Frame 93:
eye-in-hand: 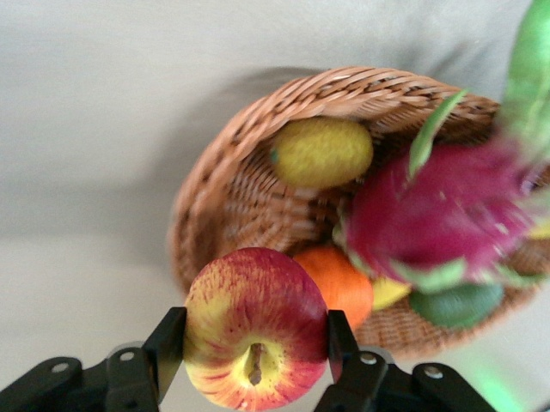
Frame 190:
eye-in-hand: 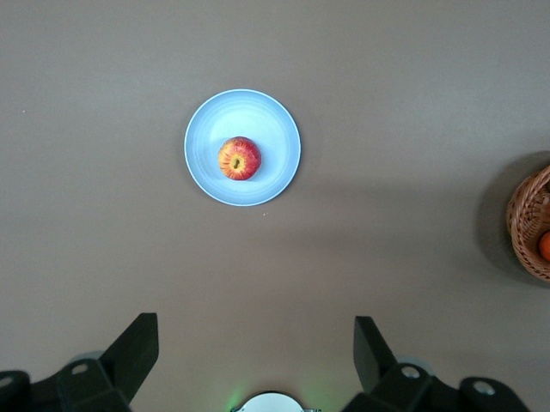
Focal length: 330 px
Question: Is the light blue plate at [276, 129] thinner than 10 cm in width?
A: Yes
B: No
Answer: B: No

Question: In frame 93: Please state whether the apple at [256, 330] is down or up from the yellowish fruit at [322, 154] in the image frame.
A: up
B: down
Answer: B: down

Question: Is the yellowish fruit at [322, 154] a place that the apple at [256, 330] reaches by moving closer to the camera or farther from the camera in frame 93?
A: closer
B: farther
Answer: B: farther

